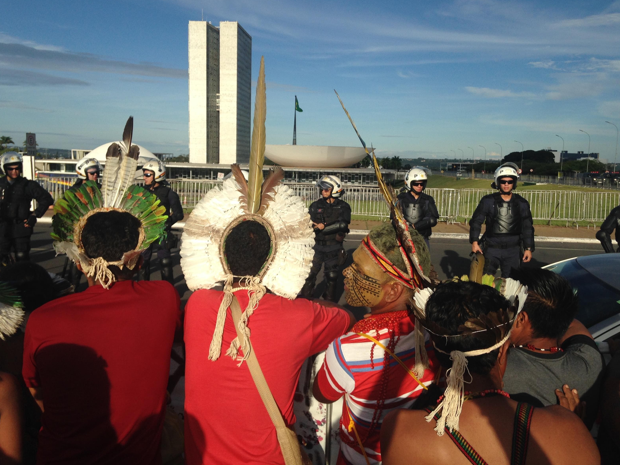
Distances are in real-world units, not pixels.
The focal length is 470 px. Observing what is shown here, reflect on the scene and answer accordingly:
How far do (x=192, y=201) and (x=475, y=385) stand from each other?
65.8 feet

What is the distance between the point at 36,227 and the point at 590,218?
63.5ft

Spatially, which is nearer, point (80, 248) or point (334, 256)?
point (80, 248)

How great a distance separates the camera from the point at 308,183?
2169 cm

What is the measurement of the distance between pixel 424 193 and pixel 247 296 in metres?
7.15

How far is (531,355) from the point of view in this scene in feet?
6.82

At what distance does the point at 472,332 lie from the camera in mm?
1544

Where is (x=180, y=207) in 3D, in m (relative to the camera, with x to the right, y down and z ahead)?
(-2.26, -0.43, 8.17)

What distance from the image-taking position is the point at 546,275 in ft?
7.45

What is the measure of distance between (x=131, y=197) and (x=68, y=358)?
2.72ft

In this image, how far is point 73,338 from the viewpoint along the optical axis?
1.79 m

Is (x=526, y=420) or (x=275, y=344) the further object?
(x=275, y=344)

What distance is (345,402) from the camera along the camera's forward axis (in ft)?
6.65

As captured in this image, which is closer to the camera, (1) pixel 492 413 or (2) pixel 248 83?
(1) pixel 492 413

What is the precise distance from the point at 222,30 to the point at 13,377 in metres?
69.5

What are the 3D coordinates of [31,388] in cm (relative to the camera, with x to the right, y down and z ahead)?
(-115, 65, 193)

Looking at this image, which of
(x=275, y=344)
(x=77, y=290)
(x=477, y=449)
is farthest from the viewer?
(x=77, y=290)

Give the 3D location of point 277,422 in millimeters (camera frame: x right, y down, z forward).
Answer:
(-123, 729, 1799)

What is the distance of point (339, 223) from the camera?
7704mm

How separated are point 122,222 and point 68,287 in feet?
4.31

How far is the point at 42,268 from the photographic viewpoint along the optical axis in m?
2.93

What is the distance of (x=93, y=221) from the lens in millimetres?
2141

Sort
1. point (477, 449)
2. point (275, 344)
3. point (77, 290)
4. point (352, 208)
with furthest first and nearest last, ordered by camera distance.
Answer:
1. point (352, 208)
2. point (77, 290)
3. point (275, 344)
4. point (477, 449)
